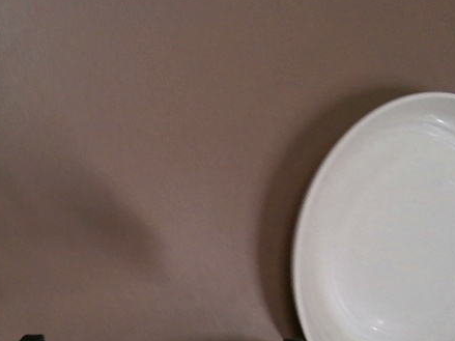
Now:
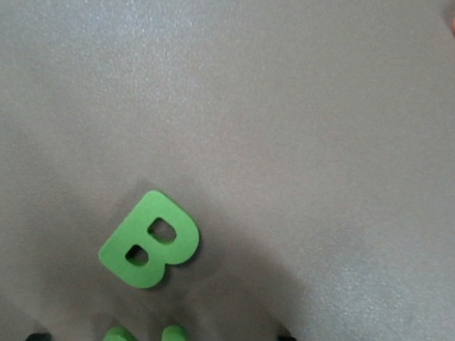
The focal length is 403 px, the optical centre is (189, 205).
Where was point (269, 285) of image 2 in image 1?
out of view
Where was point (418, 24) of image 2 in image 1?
out of view
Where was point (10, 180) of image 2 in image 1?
out of view
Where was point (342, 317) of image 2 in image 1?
out of view
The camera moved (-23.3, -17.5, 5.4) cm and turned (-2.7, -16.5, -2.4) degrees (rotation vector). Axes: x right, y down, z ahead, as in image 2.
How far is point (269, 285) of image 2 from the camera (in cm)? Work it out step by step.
In image 1: out of view, so can't triangulate
Depth by eye ≈ 14.2 cm
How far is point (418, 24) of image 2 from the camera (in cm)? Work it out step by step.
In image 1: out of view, so can't triangulate
Depth by eye ≈ 13.1 cm
